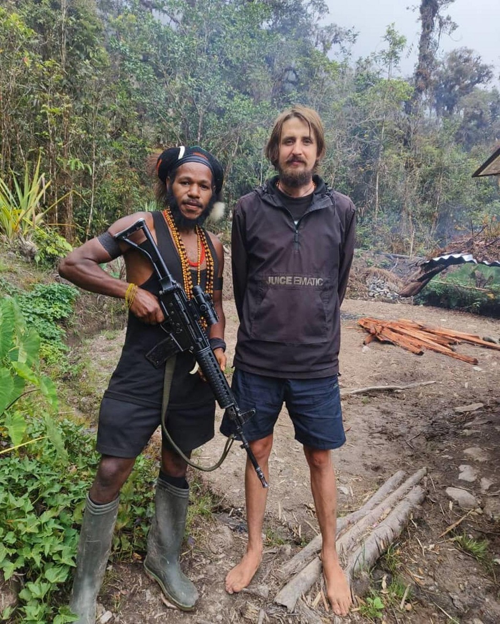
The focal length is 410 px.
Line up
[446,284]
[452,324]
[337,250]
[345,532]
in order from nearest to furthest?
[337,250], [345,532], [452,324], [446,284]

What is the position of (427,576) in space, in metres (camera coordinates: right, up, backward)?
(0.94, -1.41, -2.20)

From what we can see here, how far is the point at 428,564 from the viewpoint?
2.29m

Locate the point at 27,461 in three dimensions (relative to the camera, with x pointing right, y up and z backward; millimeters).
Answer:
(-1103, -742, -2049)

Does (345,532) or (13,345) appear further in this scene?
(345,532)

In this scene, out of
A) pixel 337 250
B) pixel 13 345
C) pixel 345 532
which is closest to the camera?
pixel 13 345

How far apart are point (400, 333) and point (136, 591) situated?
6443mm

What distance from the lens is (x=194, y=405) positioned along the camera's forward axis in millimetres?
1812

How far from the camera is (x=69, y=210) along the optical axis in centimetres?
722

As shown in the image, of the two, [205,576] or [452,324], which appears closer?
[205,576]

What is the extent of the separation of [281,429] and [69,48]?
922cm

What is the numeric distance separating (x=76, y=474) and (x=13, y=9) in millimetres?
10416

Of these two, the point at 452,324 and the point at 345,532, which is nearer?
the point at 345,532

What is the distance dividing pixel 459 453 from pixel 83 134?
7454mm

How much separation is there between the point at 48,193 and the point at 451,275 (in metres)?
9.92

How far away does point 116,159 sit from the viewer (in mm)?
9195

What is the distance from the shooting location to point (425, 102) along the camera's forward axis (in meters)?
21.5

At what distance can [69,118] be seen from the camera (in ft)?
23.8

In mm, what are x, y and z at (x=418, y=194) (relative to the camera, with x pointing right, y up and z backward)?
(7135, 4962, -17453)

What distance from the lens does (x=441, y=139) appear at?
19078mm

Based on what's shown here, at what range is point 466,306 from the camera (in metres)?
10.4

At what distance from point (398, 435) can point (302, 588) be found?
2.41 meters

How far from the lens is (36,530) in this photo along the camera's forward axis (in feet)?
5.67
